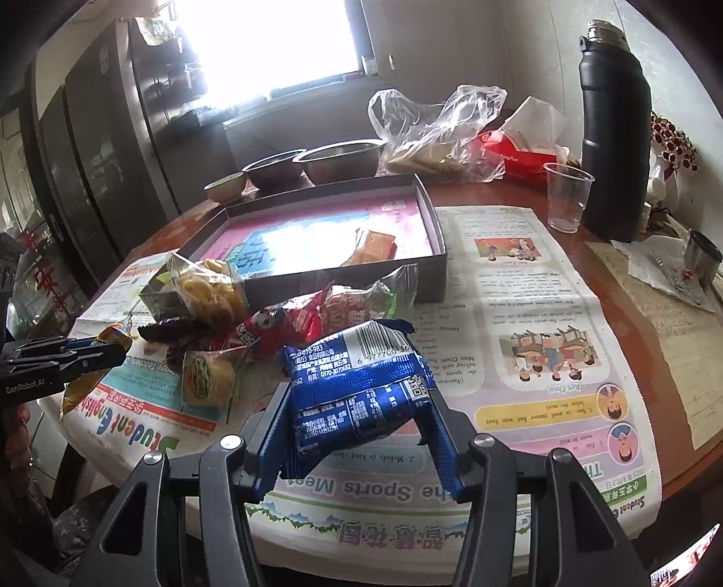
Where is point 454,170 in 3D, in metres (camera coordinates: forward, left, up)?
(0.394, -0.158, 0.240)

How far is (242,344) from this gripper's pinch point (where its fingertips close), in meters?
0.086

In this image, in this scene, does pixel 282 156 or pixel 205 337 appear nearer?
pixel 205 337

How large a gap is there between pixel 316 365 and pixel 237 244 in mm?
290

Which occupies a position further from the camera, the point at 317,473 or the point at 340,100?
the point at 340,100

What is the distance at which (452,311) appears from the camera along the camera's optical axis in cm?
19.2

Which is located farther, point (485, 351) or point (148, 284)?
point (148, 284)

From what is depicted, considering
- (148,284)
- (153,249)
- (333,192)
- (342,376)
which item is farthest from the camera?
(153,249)

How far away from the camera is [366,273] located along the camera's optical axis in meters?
0.185

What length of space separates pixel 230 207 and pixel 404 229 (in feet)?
0.949

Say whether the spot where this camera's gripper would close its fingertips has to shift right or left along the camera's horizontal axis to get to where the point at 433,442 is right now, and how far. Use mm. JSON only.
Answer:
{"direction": "right", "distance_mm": 26}

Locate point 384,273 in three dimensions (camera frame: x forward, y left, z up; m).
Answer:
(0.185, -0.018, 0.029)

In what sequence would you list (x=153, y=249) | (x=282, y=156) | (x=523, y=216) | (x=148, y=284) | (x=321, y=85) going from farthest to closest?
(x=321, y=85)
(x=282, y=156)
(x=153, y=249)
(x=523, y=216)
(x=148, y=284)

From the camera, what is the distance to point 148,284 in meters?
0.243

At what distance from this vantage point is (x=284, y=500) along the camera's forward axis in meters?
0.115

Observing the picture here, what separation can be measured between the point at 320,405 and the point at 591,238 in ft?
1.144

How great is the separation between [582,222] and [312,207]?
380 mm

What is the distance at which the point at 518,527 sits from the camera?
0.084 m

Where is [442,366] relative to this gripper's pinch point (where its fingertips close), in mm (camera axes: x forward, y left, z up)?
(33, -50, 6)

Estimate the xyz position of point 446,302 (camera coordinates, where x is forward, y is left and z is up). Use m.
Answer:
(0.200, -0.066, 0.010)

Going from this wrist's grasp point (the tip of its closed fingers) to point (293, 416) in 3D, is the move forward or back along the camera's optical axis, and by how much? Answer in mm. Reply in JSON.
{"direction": "back", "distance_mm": 29}

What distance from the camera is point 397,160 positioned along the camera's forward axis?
16.60 inches

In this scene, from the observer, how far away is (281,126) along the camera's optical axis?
115.0cm

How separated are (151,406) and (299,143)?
4.722 feet

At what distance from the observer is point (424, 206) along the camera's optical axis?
28.6 cm

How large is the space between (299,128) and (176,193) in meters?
0.703

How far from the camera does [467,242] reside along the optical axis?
25.8 centimetres
